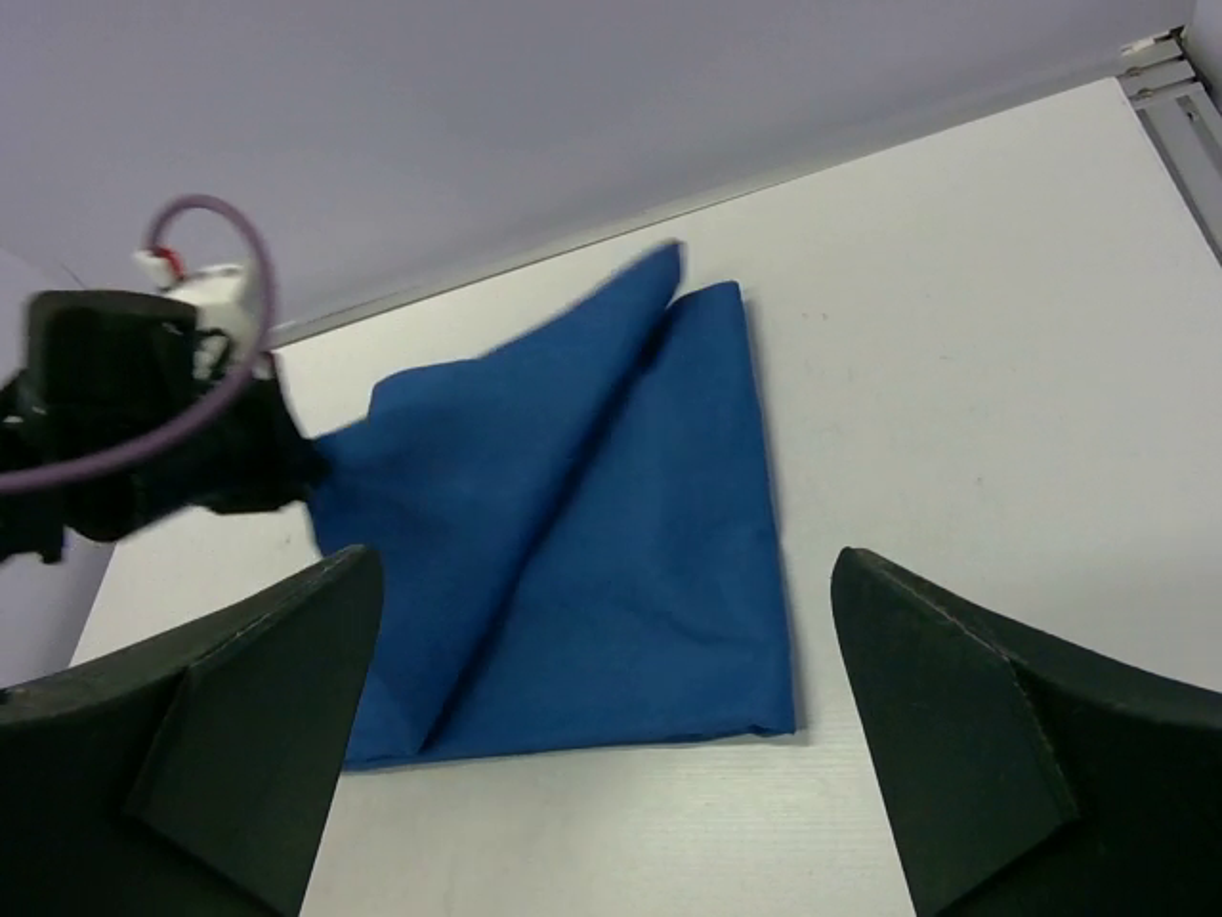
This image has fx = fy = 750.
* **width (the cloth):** 32.7 centimetres.
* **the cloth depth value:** 56.8 centimetres.
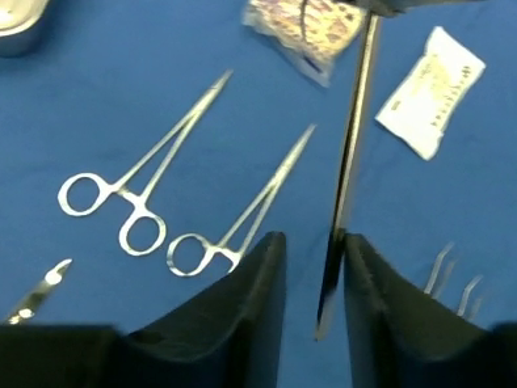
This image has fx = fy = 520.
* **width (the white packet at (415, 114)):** 5.2 centimetres.
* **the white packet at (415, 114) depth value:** 45.3 centimetres.
